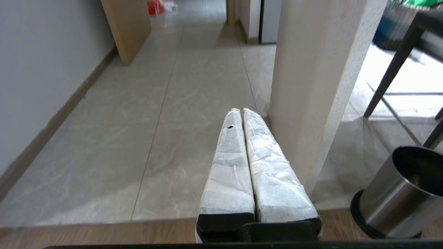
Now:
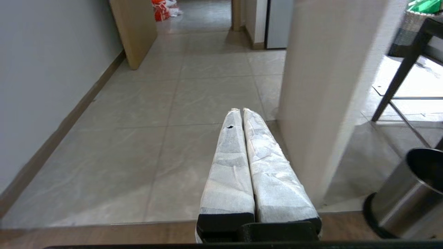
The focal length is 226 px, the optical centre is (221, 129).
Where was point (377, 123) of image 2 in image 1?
[369, 119]
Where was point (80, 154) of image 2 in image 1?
[70, 152]
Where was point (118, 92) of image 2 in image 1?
[110, 88]
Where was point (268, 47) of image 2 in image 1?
[263, 41]
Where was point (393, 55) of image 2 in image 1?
[386, 49]
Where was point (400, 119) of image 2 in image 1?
[391, 115]
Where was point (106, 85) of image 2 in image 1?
[98, 81]
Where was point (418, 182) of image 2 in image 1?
[403, 180]
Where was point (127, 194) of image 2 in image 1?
[116, 192]
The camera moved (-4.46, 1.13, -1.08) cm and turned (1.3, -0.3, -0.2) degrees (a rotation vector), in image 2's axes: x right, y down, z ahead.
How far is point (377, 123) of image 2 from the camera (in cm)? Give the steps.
In image 1: (369, 119)
Lens distortion: small
Without the rotation = (369, 119) rotated by (-1.3, 0.3, 0.2) degrees = (371, 125)
Shift in x = 371 - 377 = -6 px, too small to triangulate
Depth by eye ≈ 133.2 cm
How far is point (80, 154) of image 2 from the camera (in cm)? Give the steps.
In image 1: (70, 152)
Lens distortion: small
Without the rotation = (70, 152) rotated by (-1.3, 0.3, 0.2) degrees = (71, 157)
Shift in x = 71 - 80 = -9 px, too small to triangulate
Depth by eye ≈ 120.6 cm
